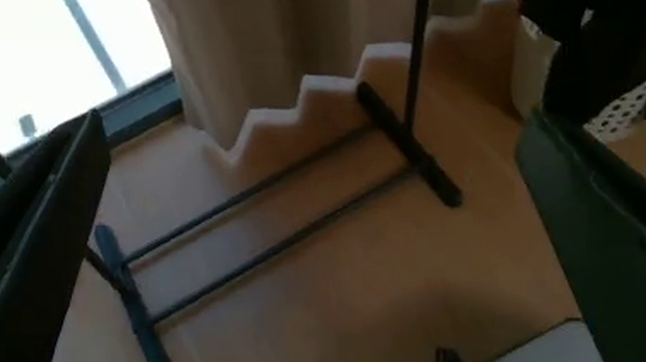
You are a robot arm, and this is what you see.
Query: depth check: the point at (170, 2) vs the point at (163, 103), which is farther
Result: the point at (163, 103)
Query: In this picture, how far from the camera is the point at (409, 297) (m)?
Result: 1.26 meters
Query: depth of the point at (363, 291)
[m]
Result: 1.27 meters
Query: The point at (231, 200) — depth (m)?
Result: 1.36 meters
Query: Distance of the point at (106, 344) from camera < 0.9 meters? (yes/no)
Result: no
